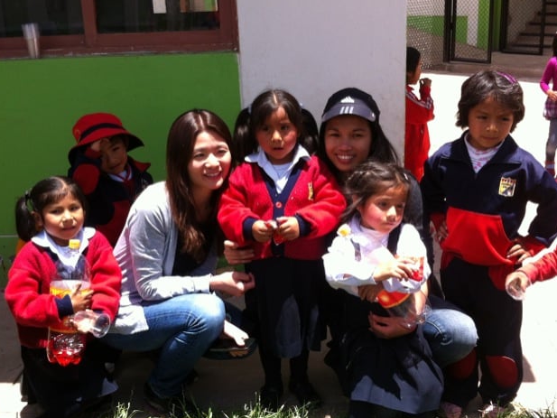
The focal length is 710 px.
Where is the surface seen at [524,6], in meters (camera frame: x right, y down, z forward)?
(5.41, -4.45, 15.68)

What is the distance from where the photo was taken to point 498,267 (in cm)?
287

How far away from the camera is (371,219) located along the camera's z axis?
2.69 metres

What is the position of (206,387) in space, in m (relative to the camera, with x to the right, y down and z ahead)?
(-0.33, 0.82, 3.28)

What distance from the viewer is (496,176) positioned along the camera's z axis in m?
2.81

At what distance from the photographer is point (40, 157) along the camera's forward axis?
414 cm

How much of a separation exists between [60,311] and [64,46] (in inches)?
74.3

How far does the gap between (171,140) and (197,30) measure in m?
1.28

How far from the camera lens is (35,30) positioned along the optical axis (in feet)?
13.2

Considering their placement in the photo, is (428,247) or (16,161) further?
(16,161)

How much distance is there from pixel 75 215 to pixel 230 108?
136cm

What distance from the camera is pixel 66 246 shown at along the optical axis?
290 cm

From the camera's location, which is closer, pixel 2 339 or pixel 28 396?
pixel 28 396

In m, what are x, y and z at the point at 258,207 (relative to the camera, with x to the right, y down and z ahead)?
(-0.08, -0.01, 2.88)

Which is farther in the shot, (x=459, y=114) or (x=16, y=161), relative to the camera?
(x=16, y=161)

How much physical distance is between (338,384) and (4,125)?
2.40 meters

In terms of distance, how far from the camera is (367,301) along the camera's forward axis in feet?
9.30

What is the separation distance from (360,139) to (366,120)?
8 centimetres

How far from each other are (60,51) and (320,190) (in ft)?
6.46

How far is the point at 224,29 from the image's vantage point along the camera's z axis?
12.9ft

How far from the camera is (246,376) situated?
3.37 meters
